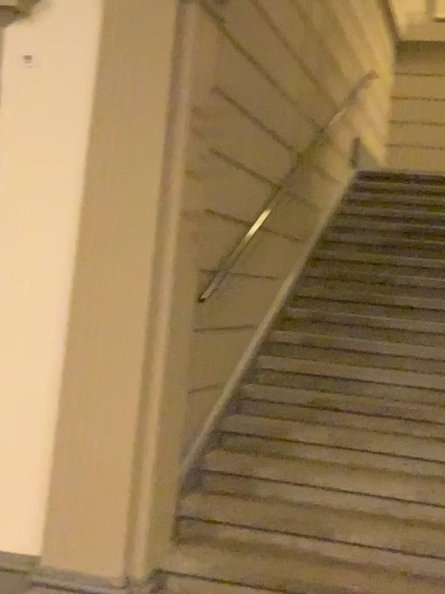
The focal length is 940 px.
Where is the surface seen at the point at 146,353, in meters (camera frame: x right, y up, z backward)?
(-0.32, -0.24, -4.07)

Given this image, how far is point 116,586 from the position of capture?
4097mm

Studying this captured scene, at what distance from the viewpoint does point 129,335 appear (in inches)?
160

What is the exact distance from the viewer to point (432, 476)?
4710mm

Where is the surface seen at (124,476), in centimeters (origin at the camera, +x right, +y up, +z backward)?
(-42, -76, -408)

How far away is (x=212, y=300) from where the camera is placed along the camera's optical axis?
4.72 m

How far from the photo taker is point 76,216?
14.0ft

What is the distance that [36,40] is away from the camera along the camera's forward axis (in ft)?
14.1

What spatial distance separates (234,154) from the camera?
4.62 metres

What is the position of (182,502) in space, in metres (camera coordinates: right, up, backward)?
(-0.20, -1.02, -4.74)

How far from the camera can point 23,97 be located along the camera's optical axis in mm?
4320

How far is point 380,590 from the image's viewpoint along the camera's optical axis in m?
4.04
